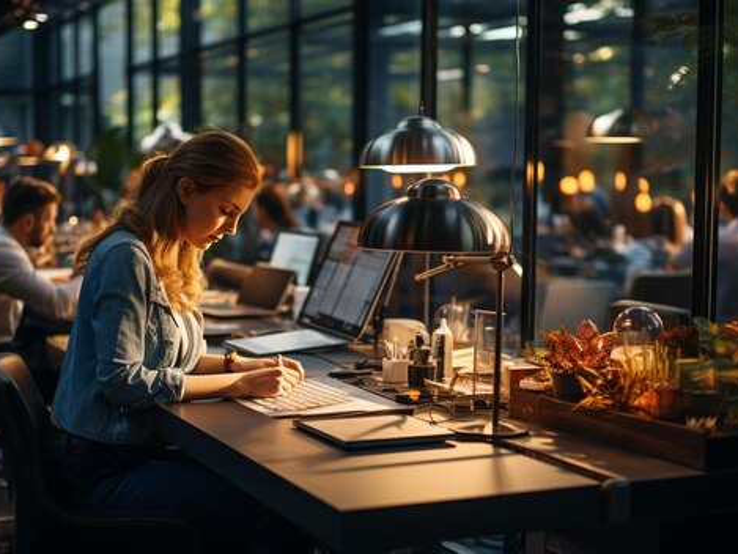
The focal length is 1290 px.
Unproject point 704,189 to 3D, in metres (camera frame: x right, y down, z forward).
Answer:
(0.88, -0.23, 3.37)

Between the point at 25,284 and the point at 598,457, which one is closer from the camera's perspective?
the point at 598,457

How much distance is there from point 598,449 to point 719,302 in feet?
11.0

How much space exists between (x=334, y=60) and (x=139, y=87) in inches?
213

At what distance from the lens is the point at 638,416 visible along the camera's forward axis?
259 cm

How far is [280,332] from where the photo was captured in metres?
4.50

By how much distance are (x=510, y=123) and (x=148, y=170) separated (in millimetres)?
8854

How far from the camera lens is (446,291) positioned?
8.69 metres

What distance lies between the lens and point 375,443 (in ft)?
8.51

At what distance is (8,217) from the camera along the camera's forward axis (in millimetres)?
5249

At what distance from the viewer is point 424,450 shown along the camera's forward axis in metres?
2.60

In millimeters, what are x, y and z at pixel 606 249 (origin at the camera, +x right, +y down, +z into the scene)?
(1927, -223, 10442)

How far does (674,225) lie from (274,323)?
5.01 m

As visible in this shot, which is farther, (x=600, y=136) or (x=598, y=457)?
(x=600, y=136)

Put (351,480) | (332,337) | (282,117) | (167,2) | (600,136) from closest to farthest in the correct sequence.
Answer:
(351,480), (332,337), (600,136), (282,117), (167,2)

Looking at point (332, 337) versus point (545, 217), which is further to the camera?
point (545, 217)

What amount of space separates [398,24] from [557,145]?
2.63 metres

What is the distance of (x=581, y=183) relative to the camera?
11.4m

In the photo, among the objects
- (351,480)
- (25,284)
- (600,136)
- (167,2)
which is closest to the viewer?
(351,480)

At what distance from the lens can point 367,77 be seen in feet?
29.0

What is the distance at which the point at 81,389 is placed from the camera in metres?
3.04

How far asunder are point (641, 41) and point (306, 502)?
923cm

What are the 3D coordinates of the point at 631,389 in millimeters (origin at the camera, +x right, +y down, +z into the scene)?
(545, 233, 2669)
